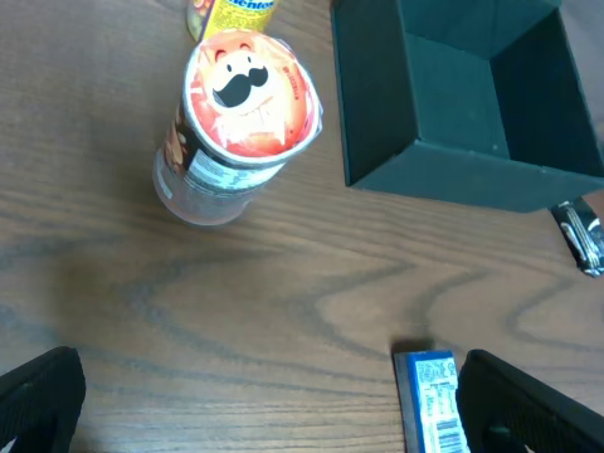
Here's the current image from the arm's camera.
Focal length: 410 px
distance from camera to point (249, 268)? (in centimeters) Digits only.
27.1
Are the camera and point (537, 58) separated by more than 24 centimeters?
Yes.
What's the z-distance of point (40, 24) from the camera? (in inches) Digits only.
9.9
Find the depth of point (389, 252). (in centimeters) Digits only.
32.8
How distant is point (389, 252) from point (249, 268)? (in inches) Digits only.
4.6
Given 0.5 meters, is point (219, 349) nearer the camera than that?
Yes.
